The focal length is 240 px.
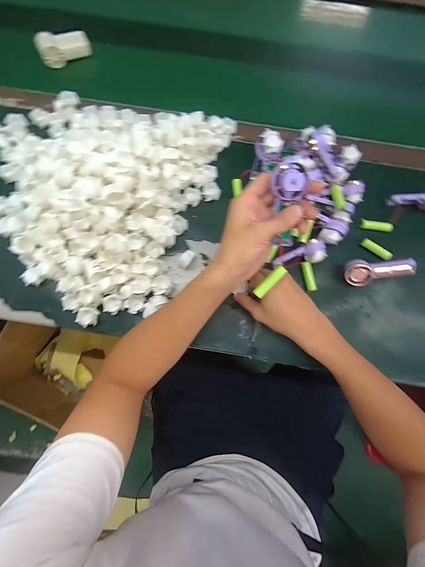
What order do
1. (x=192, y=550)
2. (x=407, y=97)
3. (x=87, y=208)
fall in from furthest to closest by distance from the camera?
(x=407, y=97) → (x=87, y=208) → (x=192, y=550)

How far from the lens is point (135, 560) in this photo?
20.9 cm

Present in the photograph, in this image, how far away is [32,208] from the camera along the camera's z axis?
36.7 centimetres

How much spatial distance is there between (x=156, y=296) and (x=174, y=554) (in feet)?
0.946

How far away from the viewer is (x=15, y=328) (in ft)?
2.395

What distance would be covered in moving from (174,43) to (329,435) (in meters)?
1.011

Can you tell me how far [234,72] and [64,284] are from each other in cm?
75.4

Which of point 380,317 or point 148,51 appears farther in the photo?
point 148,51

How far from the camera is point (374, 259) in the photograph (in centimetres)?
41.4

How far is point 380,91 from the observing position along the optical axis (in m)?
1.216

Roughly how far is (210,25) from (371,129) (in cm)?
119.2

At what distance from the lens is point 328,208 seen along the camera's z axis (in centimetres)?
40.5

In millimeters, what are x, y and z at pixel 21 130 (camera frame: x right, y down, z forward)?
(-353, -283, 436)

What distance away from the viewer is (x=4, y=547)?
0.159 metres

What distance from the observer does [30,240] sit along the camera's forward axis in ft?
1.183

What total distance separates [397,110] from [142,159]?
1493 millimetres

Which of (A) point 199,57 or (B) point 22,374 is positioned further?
(B) point 22,374

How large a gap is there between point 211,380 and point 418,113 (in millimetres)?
1542

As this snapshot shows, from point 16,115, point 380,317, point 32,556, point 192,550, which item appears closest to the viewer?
point 32,556

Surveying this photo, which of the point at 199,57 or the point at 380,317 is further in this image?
the point at 199,57

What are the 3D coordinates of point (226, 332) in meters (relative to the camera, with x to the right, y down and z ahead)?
(0.024, 0.083, 0.394)

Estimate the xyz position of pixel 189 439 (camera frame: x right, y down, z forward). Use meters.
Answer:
(-0.050, 0.343, 0.517)

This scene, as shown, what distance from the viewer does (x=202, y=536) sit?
0.266 meters
